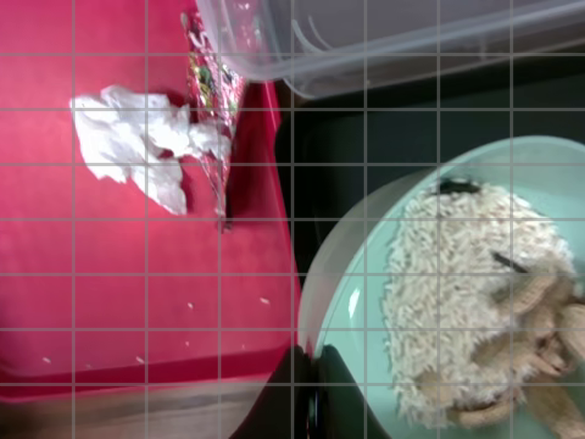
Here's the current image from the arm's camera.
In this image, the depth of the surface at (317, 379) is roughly 85 millimeters.
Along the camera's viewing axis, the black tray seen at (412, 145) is 236 millimeters out.
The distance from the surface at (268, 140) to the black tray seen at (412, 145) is 89 millimeters.
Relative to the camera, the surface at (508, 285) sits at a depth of 127 millimeters.
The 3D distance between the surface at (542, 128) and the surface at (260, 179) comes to 173 millimeters.
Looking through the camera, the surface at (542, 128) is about 221 millimeters away.
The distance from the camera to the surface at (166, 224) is 278 millimeters.
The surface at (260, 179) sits 260 millimeters from the camera.
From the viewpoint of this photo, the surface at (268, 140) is 252 millimeters away.
